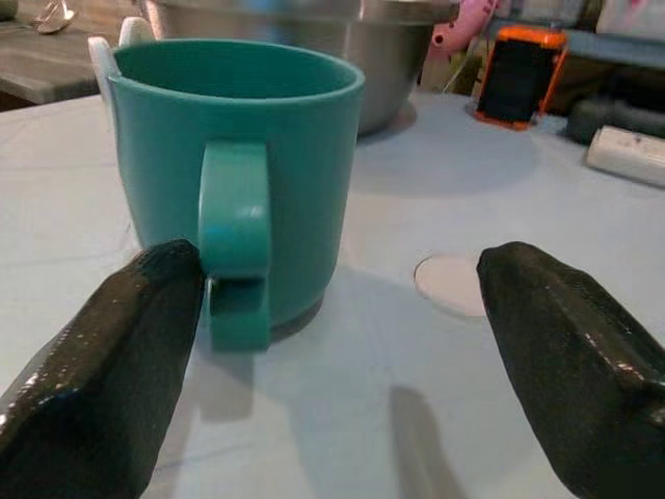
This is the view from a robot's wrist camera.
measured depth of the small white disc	205 millimetres
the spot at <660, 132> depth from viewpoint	359 millimetres
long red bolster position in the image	Not in the image
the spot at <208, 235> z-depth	87 millimetres
